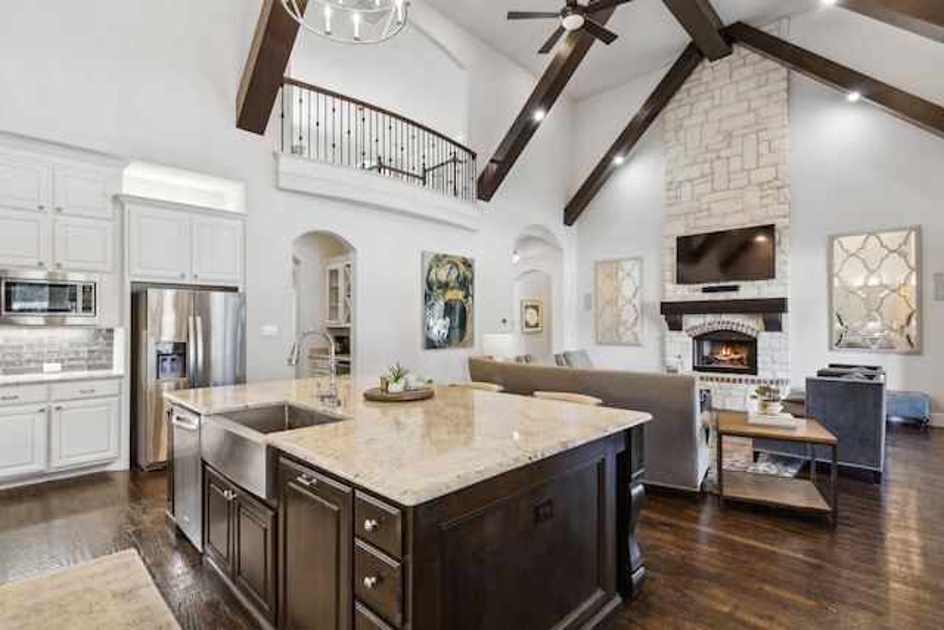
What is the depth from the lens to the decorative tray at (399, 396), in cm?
251.4
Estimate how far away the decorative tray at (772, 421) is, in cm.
342.6
